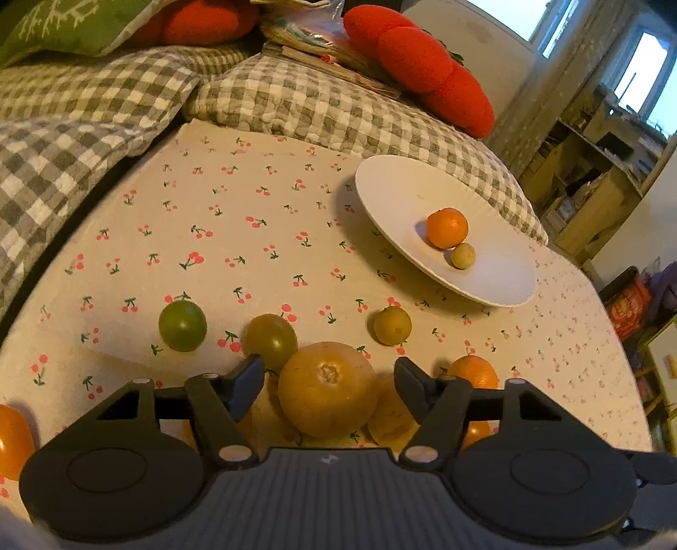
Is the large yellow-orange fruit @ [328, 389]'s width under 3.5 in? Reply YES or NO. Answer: YES.
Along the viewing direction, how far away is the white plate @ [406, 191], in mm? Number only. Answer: 326
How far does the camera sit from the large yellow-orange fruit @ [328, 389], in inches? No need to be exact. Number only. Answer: 6
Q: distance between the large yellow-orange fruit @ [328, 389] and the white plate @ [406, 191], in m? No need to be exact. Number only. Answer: 0.26
